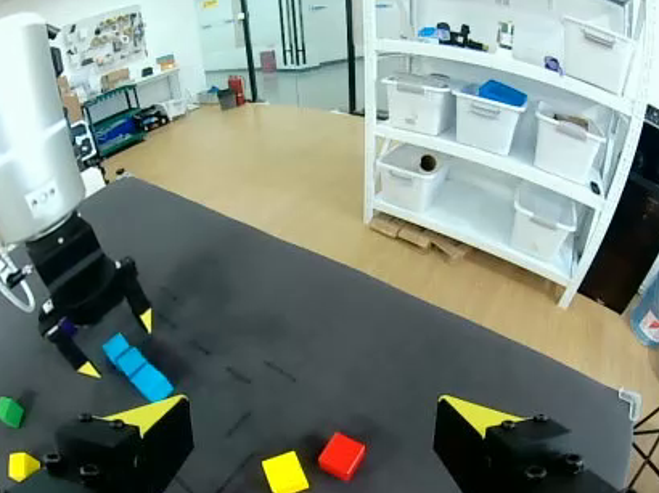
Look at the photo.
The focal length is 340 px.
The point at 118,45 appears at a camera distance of 2605 mm.
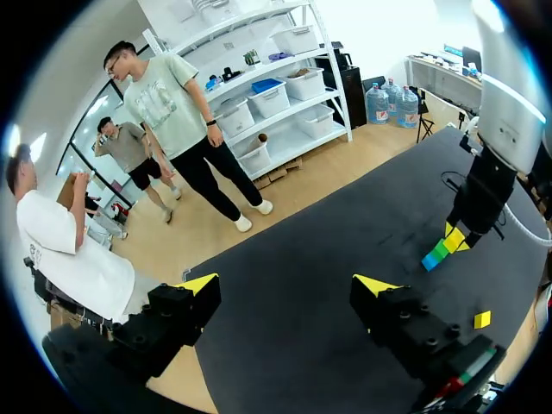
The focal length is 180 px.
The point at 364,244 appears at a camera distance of 366 mm.
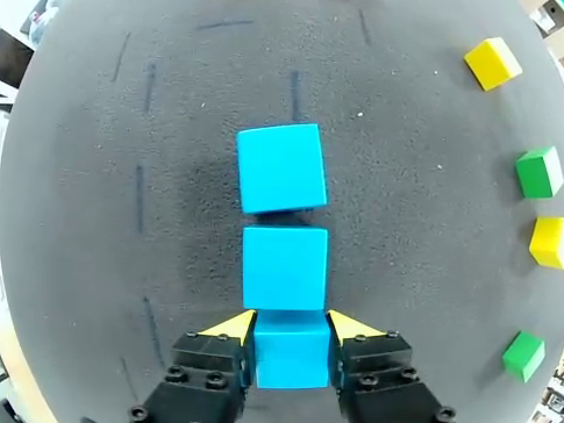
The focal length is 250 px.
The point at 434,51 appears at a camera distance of 116 mm.
